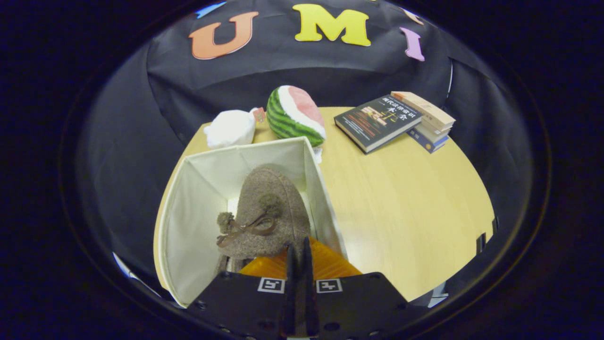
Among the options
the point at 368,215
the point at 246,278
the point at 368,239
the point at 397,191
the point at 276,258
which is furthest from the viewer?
the point at 397,191

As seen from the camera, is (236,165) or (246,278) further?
(236,165)

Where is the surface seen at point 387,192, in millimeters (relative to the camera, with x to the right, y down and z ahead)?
(190, 55, 318)

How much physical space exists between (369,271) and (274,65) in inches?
32.35

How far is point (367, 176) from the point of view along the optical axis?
35.6 centimetres

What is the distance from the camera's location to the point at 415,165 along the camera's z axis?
1.219 ft

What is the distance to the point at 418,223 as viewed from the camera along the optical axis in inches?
9.86

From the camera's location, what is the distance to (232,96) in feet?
1.814

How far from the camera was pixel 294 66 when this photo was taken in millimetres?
498

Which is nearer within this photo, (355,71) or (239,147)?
(239,147)

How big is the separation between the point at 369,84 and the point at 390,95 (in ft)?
0.764

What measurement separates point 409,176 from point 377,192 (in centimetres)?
12.8

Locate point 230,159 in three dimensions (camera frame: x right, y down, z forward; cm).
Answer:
(-10.9, -2.1, 20.0)

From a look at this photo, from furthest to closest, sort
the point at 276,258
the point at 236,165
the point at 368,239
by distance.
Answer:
the point at 368,239
the point at 236,165
the point at 276,258

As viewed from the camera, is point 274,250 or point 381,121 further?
point 381,121

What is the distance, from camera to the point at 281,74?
0.523m

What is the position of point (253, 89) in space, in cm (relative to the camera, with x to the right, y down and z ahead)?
(-23.8, -42.8, 55.6)

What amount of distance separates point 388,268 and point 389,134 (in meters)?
0.383

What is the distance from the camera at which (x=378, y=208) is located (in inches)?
11.55

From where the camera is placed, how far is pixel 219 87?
492 millimetres

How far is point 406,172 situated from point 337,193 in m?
0.215

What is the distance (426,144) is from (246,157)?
0.559 m

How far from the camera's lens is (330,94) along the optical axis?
0.646m
